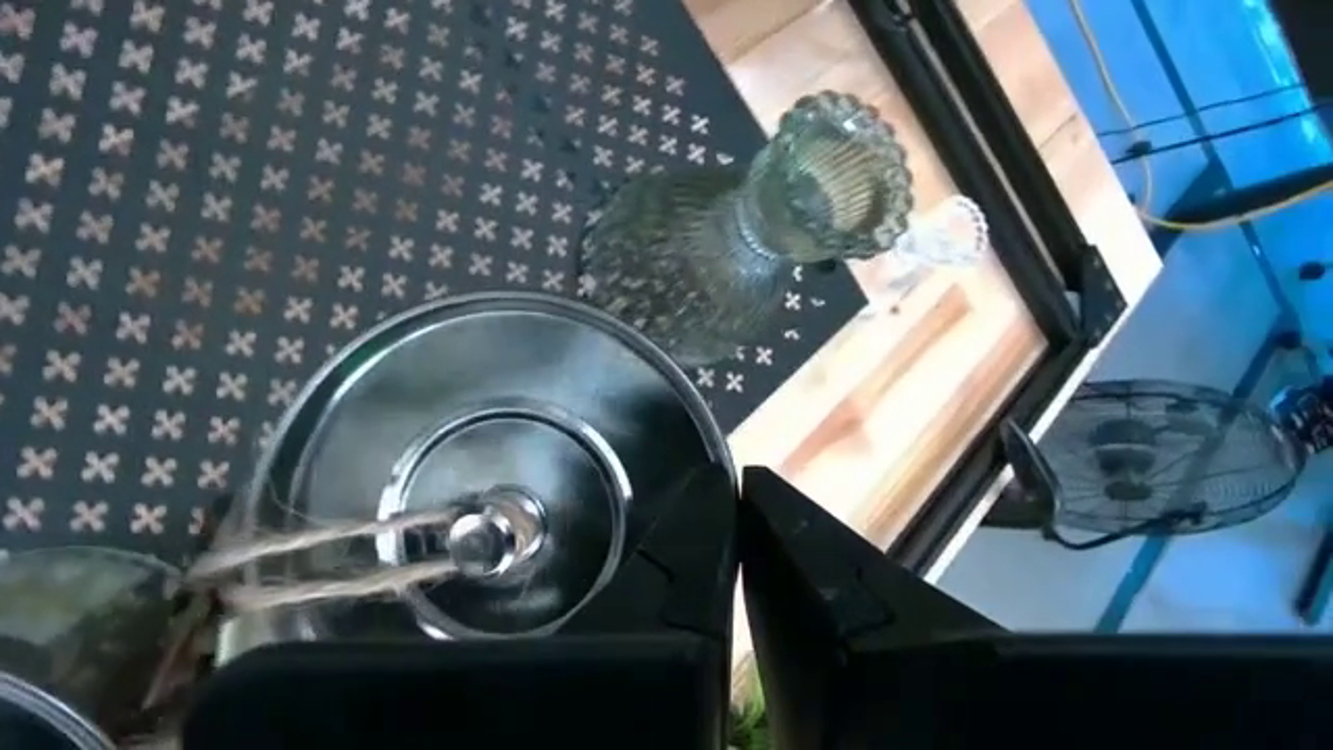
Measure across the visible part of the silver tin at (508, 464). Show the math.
Real span ≈ 8.0 cm
Endpoints: (249, 485), (725, 447)
Span in the image = √((725 - 249)² + (485 - 447)²) = 478 px
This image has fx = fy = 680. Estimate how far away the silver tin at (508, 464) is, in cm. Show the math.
Distance from the camera = focal length · real span / span in the image = 680 · 8.0 / 478 = 11.4 cm
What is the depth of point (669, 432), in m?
0.12
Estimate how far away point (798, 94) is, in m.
0.46
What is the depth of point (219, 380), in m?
0.17
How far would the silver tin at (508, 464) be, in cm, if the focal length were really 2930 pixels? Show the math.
Distance from the camera = focal length · real span / span in the image = 2930 · 8.0 / 478 = 49.0 cm
